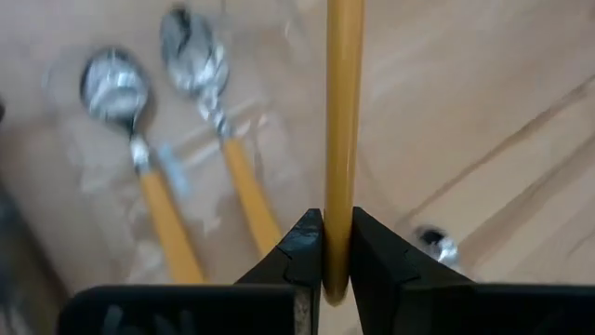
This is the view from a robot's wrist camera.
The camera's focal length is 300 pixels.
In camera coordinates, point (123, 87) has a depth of 21.4 cm.
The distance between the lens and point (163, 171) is 21.7 cm.
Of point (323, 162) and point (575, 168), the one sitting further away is point (575, 168).
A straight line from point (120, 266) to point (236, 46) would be 18.4 cm long.
